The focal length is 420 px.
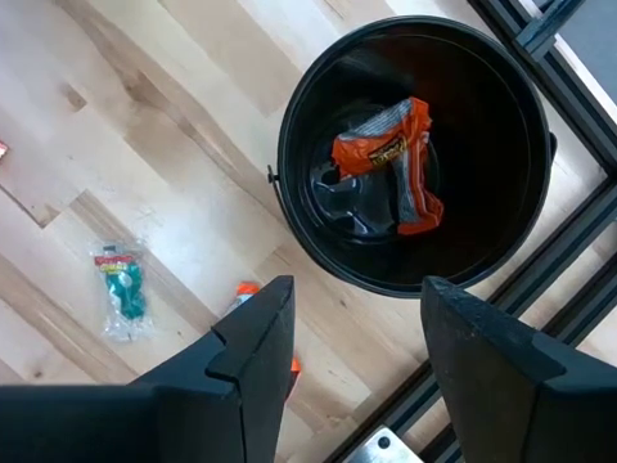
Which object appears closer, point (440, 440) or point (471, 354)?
point (471, 354)

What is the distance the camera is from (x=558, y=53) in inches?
12.28

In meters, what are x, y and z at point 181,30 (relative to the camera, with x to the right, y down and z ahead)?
(-0.093, -0.149, 0.311)

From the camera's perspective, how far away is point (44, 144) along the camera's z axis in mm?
309

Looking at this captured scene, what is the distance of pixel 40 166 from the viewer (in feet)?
1.015

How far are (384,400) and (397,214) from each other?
0.504ft

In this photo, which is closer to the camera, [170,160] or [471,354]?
[471,354]

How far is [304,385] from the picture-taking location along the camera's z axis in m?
0.333

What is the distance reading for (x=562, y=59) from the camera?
1.025 feet

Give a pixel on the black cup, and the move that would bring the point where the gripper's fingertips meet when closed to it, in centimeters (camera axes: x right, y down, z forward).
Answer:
(512, 232), offset (9.8, -1.7, 11.8)

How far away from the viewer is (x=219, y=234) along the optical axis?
32.1cm

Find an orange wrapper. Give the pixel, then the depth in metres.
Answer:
(391, 158), 0.304 metres

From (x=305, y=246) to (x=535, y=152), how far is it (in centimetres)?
13.7

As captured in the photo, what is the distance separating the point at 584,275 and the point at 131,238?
0.369 m

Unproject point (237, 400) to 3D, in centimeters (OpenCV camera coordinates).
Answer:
(-0.9, 2.3, 5.6)

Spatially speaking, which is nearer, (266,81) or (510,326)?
(510,326)

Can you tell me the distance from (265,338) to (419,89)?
0.256 m

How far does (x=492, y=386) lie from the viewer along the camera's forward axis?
0.235 feet

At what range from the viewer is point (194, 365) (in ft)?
0.207
